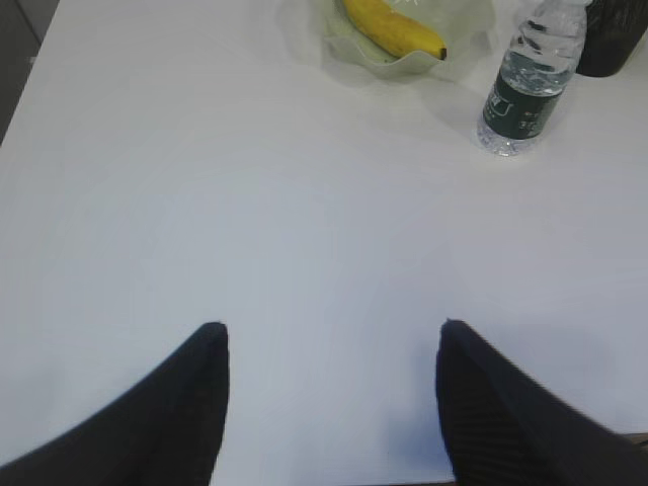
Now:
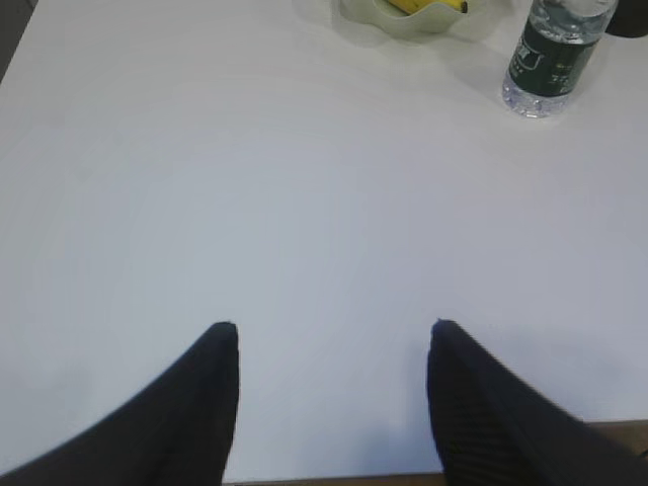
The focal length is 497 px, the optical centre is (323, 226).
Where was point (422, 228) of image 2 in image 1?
[403, 262]
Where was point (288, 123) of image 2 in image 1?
[280, 161]
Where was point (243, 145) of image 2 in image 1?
[239, 182]
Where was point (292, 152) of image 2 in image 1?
[284, 189]
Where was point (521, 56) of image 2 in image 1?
[494, 103]
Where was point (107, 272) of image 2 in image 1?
[115, 306]
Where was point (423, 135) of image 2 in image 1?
[405, 172]
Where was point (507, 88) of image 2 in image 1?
[482, 129]
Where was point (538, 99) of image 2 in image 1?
[509, 141]
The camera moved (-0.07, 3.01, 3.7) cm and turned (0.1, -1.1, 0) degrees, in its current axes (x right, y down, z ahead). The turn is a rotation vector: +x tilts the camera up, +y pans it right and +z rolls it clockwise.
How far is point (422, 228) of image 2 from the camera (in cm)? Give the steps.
Match in image 1: (403, 262)
Lens distortion: small
With the camera's turn undone = (403, 262) rotated by (-0.1, 1.1, 0) degrees = (413, 263)
Disparity in y = 263 − 228 = 35 px
Pixels from centre = 263 − 226 = 37 px
Depth = (focal length × move down − pixels from centre × move ahead) ÷ disparity = (497 × 3.01 − 37 × 3.7) ÷ 35 = (1495.97 − 136.9) ÷ 35 = 1359.07 ÷ 35 = 38.8 cm
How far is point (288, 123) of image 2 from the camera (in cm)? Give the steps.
Match in image 1: (280, 161)
Lens distortion: small
With the camera's turn undone = (280, 161) rotated by (-0.1, 1.1, 0) degrees = (290, 162)
Disparity in y = 162 − 123 = 39 px
Pixels from centre = 162 − 226 = -64 px
Depth = (focal length × move down − pixels from centre × move ahead) ÷ disparity = (497 × 3.01 − (-64) × 3.7) ÷ 39 = (1495.97 − (-236.8)) ÷ 39 = 1732.77 ÷ 39 = 44.4 cm
